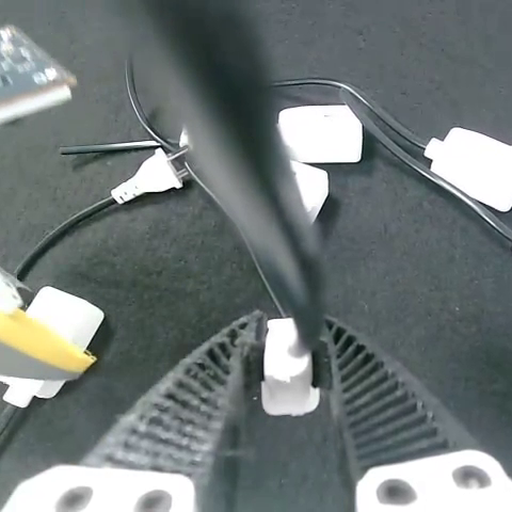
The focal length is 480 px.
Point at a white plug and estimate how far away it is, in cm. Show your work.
Pixel: (289, 378)
Edge pixels: (264, 366), (312, 366)
Span in the image = 312 - 264 = 48 px
Physical span: about 1.2 cm
Depth = focal length * physical span / span in the image = 480 * 1.2 / 48 = 12.0 cm
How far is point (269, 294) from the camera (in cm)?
25.5
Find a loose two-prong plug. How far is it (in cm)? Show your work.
Pixel: (148, 185)
Edge pixels: (123, 203), (173, 165)
Span in the image = sqrt((173 - 123)^2 + (203 - 165)^2) = 63 px
Physical span: about 3.8 cm
Depth = focal length * physical span / span in the image = 480 * 3.8 / 63 = 29.0 cm
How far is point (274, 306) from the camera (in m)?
0.252
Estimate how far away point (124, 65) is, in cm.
33.0
